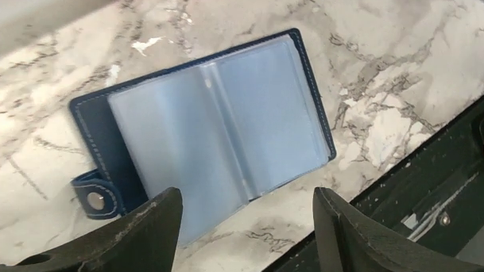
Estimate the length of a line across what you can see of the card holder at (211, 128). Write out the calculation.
Real size ≈ 17.3 cm
Edge pixels: (74, 188), (323, 109)
Apparent size = √((323 - 74)² + (188 - 109)²) = 261 px
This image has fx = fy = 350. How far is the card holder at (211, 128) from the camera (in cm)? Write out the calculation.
Depth = focal length × real size / apparent size = 350 × 17.3 / 261 = 23.2 cm
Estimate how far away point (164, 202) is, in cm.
12.0
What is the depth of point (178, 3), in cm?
21.5
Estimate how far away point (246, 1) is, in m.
0.235
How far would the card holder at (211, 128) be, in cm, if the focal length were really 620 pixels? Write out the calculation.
Depth = focal length × real size / apparent size = 620 × 17.3 / 261 = 41.1 cm
